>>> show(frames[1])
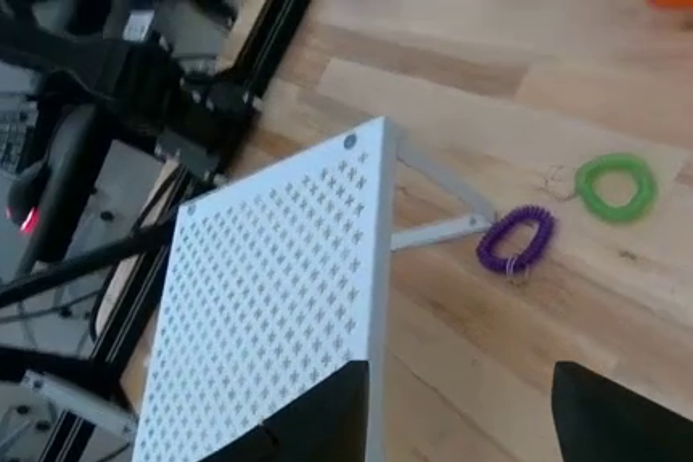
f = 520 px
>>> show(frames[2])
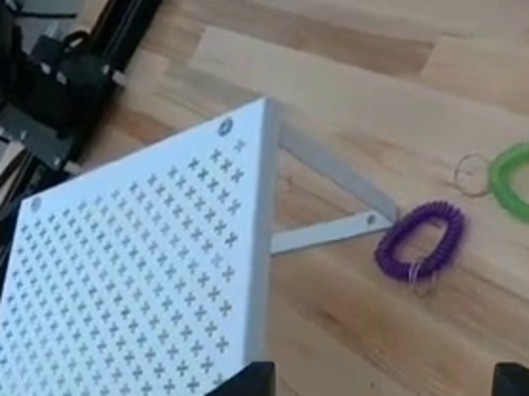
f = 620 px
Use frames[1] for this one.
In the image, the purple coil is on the right.
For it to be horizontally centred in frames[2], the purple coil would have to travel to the left.
